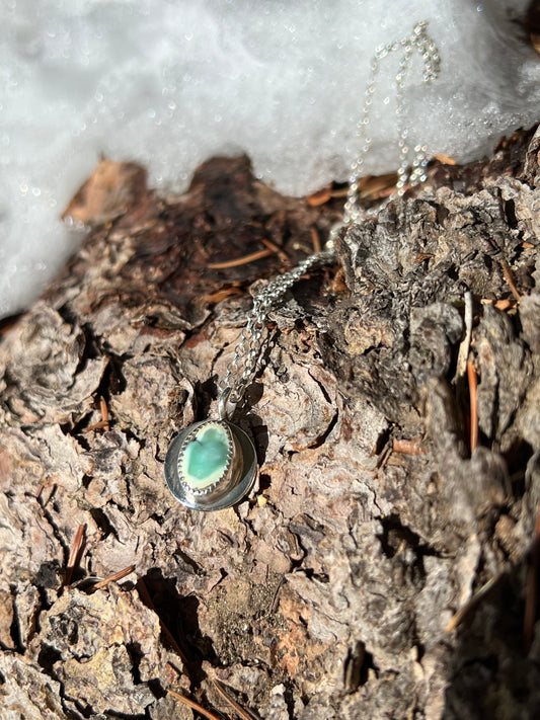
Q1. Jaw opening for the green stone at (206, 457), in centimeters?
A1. about 1.0cm

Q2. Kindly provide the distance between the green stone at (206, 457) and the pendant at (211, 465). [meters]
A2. about 0.002m

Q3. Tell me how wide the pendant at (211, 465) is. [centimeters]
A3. about 2.0cm

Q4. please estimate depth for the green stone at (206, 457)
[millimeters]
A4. about 163mm

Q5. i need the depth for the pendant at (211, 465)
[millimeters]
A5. about 162mm

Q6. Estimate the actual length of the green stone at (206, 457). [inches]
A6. about 0.6in

